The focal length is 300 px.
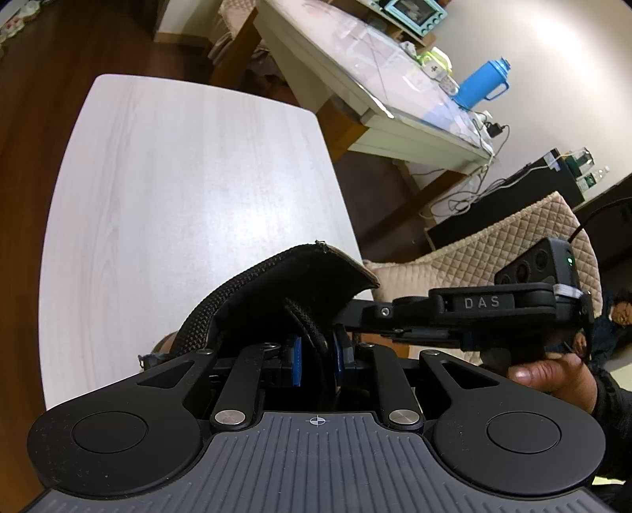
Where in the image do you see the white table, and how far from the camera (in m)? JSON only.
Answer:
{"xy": [178, 178], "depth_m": 0.299}

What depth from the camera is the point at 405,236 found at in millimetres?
1637

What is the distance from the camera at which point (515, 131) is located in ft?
3.997

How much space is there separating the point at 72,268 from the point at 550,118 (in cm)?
181.3

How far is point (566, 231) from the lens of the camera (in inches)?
25.28

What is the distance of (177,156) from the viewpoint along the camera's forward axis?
31.0 cm

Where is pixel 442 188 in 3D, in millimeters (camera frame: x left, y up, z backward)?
(-586, 323, -1264)

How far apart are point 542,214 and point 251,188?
2.723ft

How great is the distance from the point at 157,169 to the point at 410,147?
0.624 m

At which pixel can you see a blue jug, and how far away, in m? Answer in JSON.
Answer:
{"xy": [480, 85], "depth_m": 0.962}

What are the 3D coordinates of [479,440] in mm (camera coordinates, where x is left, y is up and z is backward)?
(-33, -36, -44)

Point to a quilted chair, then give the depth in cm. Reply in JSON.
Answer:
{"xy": [514, 245], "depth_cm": 75.7}

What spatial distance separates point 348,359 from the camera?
9.3cm

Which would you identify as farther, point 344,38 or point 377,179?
point 377,179

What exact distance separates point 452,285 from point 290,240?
718 mm

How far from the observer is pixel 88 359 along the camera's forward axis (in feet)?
0.604

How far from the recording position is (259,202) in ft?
1.139

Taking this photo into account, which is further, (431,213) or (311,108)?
(431,213)

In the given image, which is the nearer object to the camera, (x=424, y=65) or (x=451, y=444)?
(x=451, y=444)

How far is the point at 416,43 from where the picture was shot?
4.926 ft
